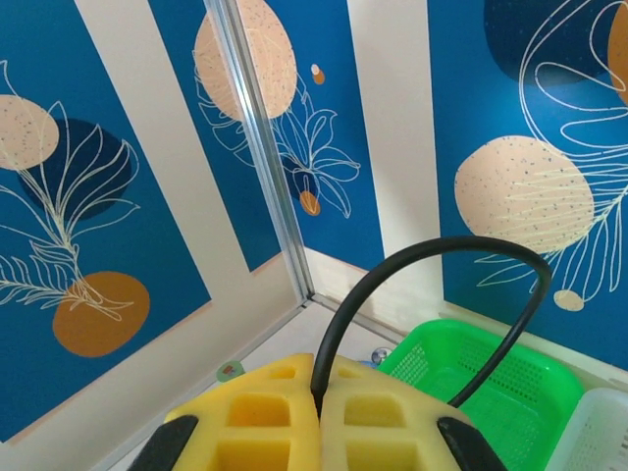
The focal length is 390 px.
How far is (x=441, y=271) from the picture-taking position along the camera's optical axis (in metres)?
0.66

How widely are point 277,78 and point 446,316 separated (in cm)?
54.0

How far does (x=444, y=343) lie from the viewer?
2.260ft

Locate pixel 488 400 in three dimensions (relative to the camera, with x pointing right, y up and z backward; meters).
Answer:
(0.295, -0.277, -0.640)

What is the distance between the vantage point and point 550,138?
0.43 metres

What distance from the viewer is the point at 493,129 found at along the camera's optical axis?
18.67 inches

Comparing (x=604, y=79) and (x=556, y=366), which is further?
(x=556, y=366)

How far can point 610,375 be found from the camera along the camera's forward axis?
52.9cm

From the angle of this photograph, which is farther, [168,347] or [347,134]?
[168,347]

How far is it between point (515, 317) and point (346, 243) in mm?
347

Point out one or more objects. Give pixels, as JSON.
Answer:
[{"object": "black cable", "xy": [442, 244]}]

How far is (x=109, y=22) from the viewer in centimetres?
59.0

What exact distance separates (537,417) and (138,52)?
86.5cm

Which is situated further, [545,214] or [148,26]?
[148,26]

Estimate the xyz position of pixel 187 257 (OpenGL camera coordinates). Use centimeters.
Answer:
(-25.1, -4.5, -78.0)

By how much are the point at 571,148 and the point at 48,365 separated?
0.83m

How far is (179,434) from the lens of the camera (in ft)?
0.19

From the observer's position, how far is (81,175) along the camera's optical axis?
617 mm
